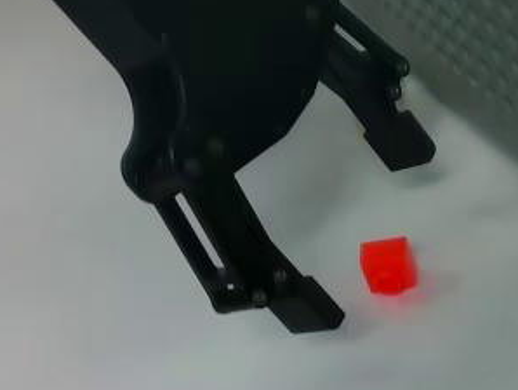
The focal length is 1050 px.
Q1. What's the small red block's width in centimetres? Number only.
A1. 1.9

